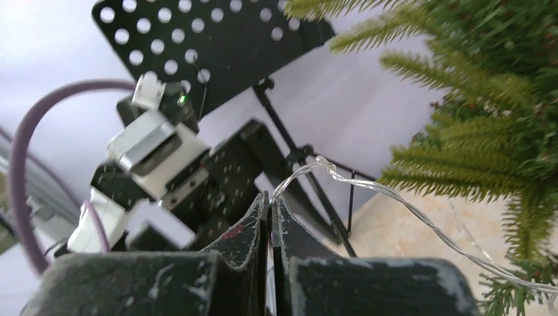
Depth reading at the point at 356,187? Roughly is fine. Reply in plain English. That's 75 centimetres.
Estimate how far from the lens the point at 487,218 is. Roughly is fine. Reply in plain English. The depth is 48 centimetres.
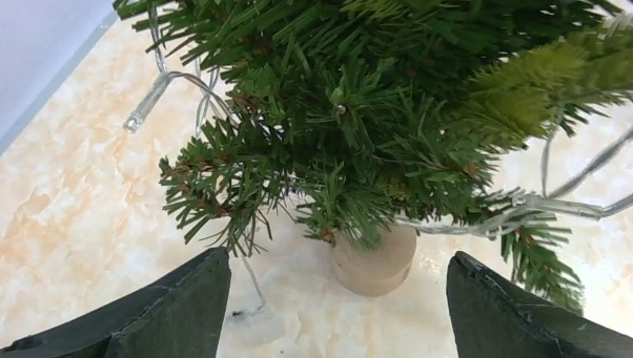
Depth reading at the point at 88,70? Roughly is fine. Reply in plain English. That's 57 centimetres.
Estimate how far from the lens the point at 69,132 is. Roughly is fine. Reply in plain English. The depth is 53 centimetres.
